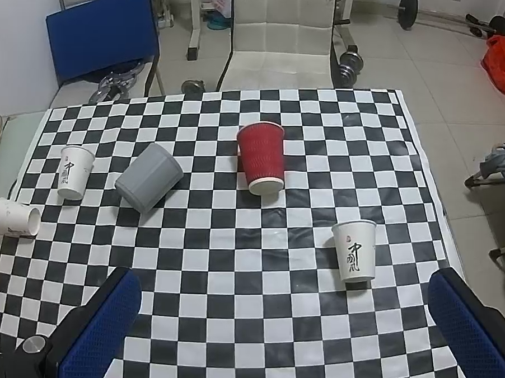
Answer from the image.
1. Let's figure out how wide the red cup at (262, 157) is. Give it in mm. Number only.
80
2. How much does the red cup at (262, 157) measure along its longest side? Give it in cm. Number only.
13.4
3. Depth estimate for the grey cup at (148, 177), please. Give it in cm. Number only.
55.1
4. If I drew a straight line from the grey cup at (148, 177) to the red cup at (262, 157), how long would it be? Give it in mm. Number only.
200
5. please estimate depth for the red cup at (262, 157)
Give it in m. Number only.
0.593
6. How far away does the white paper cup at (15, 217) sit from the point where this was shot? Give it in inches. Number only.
19.4
